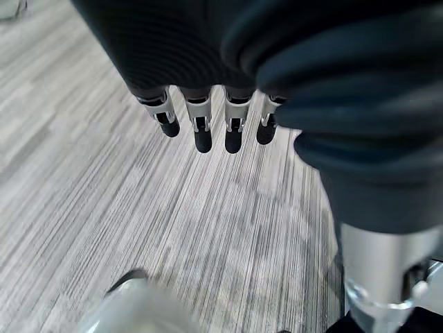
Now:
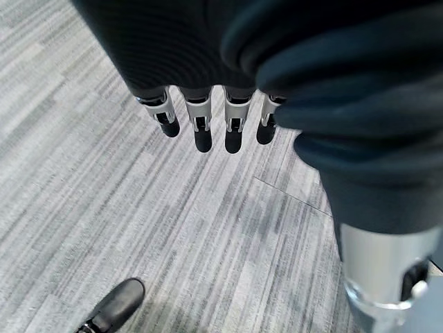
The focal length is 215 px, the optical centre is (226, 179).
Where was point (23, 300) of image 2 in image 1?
[37, 302]
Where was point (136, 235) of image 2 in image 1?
[134, 237]
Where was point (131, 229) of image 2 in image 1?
[129, 232]
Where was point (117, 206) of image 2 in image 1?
[114, 214]
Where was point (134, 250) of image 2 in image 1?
[133, 249]
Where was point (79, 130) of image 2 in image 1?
[75, 153]
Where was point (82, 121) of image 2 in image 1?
[77, 145]
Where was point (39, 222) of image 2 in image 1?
[46, 234]
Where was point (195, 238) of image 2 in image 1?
[185, 235]
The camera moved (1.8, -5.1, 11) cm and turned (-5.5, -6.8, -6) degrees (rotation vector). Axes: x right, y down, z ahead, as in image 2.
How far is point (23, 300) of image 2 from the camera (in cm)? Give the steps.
In image 1: (37, 302)
Lens distortion: small
Corrected for the turn = (37, 302) rotated by (5.5, 6.8, 6) degrees = (76, 250)
Disparity in x = 76 - 23 = 53 px
Pixels from centre = 76 - 226 = -150 px
Depth = (focal length · move right - pixels from centre · move ahead) / disparity = (215 · 1.8 - (-150) · 11) / 53 = (387 - (-1650)) / 53 = 2037 / 53 = 38.4 cm
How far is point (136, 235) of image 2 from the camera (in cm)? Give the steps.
In image 1: (134, 237)
Lens distortion: small
Corrected for the turn = (134, 237) rotated by (5.5, 6.8, 6) degrees = (160, 205)
Disparity in y = 205 - 235 = -30 px
Pixels from centre = 205 - 179 = 26 px
Depth = (focal length · move down - pixels from centre · move ahead) / disparity = (215 · (-5.1) - 26 · 11) / (-30) = (-1096.5 - 286) / (-30) = -1382.5 / (-30) = 46.1 cm
